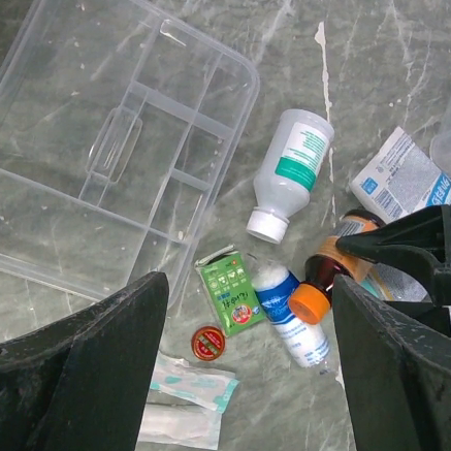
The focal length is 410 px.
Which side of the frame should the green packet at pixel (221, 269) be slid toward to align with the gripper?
right

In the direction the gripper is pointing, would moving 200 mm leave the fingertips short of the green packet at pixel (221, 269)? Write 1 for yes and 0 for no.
0

